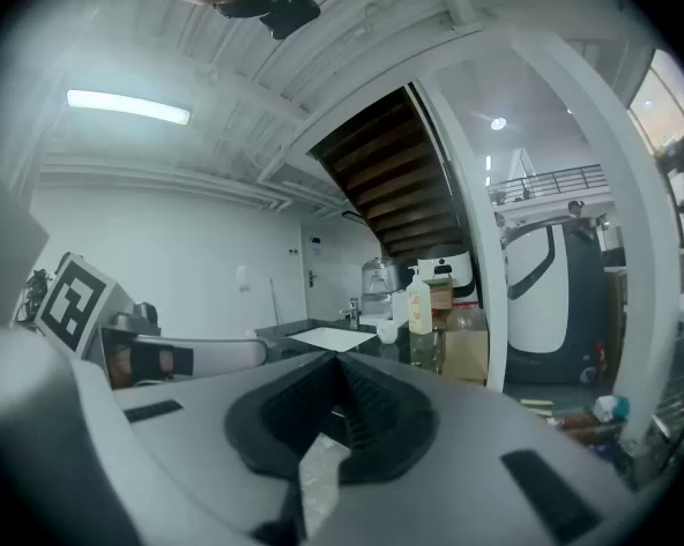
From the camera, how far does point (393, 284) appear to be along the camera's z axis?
2.015 m

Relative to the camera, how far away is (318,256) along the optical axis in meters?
3.569

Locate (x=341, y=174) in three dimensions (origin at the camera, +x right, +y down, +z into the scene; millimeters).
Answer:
(-13, -1312, 2141)

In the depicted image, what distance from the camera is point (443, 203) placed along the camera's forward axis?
208.8 centimetres

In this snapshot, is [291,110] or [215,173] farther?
[215,173]

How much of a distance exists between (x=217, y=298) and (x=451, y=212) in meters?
3.536

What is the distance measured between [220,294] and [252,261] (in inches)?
28.23

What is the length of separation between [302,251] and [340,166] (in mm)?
1748

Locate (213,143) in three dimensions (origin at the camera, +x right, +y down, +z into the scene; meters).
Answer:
(-1.562, -1.542, 1.524)

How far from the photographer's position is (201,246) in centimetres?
210.8

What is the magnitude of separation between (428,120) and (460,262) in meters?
1.777

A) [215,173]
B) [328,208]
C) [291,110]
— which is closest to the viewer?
[291,110]

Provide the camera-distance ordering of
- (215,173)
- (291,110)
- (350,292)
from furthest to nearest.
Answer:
(350,292), (215,173), (291,110)

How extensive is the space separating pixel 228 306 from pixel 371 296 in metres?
2.044

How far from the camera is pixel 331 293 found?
3671 millimetres

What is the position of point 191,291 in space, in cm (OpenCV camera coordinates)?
(-204.9, 26.1, 195.5)

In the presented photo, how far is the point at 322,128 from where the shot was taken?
146.5 cm

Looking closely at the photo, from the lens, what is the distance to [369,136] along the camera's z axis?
1647mm

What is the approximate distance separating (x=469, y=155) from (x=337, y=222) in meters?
3.421

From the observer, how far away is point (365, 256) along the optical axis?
4565 mm

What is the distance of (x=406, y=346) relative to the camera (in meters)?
0.608

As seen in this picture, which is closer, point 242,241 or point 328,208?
point 242,241

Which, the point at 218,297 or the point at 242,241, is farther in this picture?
the point at 242,241
